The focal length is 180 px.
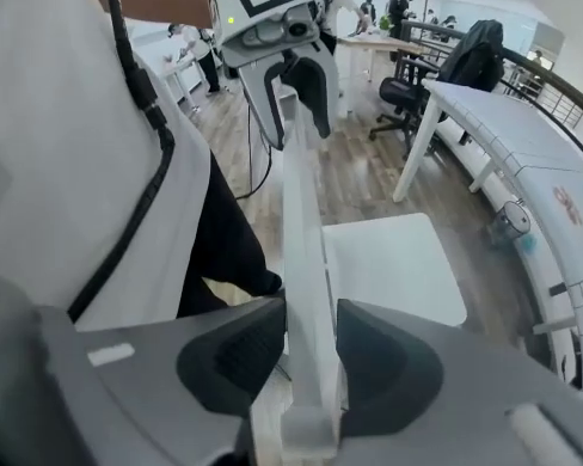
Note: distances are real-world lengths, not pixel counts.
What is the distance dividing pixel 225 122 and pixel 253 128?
525 mm

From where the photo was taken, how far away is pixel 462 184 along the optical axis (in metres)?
1.040

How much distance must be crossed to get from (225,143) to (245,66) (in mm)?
1884

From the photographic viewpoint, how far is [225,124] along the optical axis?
1.959m

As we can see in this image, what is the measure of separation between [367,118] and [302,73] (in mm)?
1942

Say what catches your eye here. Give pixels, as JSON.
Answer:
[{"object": "backrest", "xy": [299, 235]}]

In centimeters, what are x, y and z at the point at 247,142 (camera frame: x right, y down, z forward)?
(-45.2, -88.9, 166.6)

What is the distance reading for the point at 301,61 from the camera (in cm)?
14.7

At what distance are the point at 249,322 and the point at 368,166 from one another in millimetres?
1460

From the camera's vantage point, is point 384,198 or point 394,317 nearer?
point 394,317

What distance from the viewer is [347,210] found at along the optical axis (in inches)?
44.29

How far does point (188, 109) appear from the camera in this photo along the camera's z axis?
8.409ft

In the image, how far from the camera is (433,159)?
1205mm

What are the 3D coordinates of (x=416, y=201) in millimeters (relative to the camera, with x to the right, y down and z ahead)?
(860, -206, 1062)

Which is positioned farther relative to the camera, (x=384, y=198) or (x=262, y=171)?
(x=262, y=171)

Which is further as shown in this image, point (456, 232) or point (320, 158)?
point (320, 158)

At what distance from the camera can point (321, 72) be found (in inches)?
5.85

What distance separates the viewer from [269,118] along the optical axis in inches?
6.07
